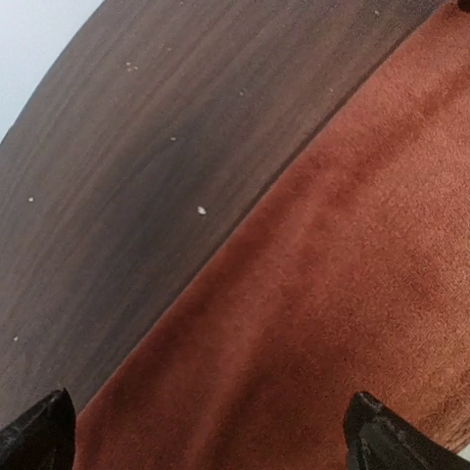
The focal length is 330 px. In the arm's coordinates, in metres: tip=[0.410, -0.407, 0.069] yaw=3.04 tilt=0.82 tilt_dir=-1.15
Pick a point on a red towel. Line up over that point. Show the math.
Red towel: pixel (364, 278)
Where the gripper would land: (262, 390)
Error right in the image ~ 0.047 m
Error up in the image ~ 0.046 m
Image right, in the arm's axes = (cos(yaw), sin(yaw)) = (cos(3.04), sin(3.04)) = (-0.995, 0.101)
Image up, in the arm's axes = (-sin(yaw), cos(yaw)) = (-0.101, -0.995)
Move = error right * image right + error up * image up = 0.047 * (-0.995, 0.101) + 0.046 * (-0.101, -0.995) = (-0.051, -0.041) m
Target = tip + move = (0.410, -0.407) + (-0.051, -0.041) = (0.359, -0.448) m
Length of the move = sqrt((-0.051)**2 + (-0.041)**2) = 0.065 m
Lined up to begin with (within 0.02 m)? 0.065 >= 0.02, so no
